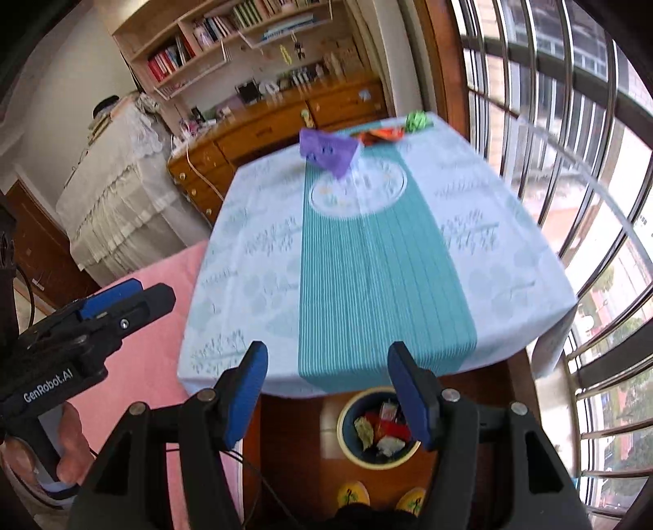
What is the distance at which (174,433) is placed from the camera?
60 mm

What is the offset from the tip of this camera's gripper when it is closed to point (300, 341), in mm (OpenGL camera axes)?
(-38, -45, -202)

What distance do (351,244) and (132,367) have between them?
778 mm

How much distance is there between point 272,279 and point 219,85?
147.7 cm

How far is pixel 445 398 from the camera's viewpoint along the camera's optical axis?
0.234 feet

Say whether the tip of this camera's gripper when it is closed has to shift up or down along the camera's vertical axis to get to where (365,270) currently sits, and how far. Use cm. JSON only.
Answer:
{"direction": "up", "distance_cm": 5.1}

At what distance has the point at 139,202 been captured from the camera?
1.096 meters

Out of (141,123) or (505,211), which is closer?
(505,211)

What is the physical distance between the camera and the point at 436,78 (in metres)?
0.602

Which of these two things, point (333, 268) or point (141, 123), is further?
point (141, 123)

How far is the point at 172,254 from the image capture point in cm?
144.4

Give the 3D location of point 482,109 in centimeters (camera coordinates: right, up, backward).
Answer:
(51.3, 57.2, -56.8)

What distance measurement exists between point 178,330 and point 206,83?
1461mm

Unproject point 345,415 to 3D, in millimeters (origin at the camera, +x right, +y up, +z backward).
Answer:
(47, -380, -631)

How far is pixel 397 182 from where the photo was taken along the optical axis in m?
0.446

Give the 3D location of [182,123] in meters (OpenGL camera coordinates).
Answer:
(-0.883, 0.953, -1.094)

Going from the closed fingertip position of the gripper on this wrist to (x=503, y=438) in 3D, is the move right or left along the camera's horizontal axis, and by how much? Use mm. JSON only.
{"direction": "right", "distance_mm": 56}

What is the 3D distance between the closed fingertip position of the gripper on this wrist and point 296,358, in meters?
0.206

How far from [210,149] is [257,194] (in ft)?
2.443

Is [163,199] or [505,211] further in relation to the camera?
[163,199]

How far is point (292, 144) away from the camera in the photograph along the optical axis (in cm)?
106.3

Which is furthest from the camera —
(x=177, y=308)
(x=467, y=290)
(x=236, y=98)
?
(x=236, y=98)

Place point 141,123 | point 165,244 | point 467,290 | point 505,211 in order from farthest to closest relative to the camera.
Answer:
1. point 165,244
2. point 141,123
3. point 505,211
4. point 467,290

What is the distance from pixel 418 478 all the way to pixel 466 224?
0.842m

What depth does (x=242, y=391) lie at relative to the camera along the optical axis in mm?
82

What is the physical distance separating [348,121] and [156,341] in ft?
3.774

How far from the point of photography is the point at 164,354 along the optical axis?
0.575 metres
